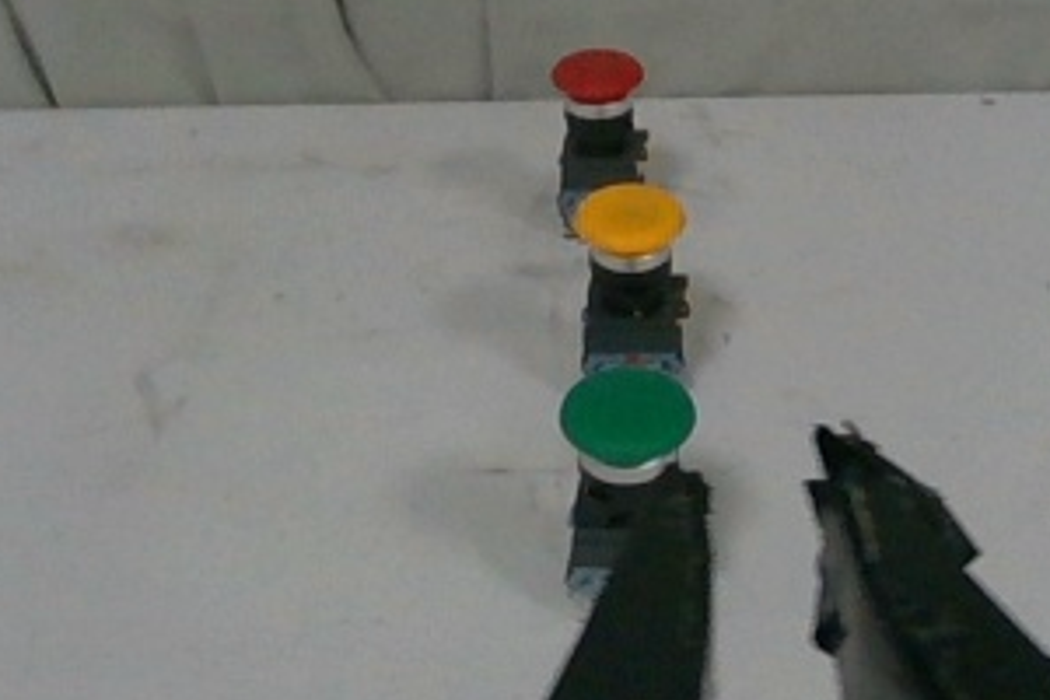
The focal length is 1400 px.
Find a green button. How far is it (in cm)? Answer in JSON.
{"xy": [624, 449], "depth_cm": 38.6}
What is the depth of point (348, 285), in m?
0.58
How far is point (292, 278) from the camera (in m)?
0.59
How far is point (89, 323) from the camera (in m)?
0.56
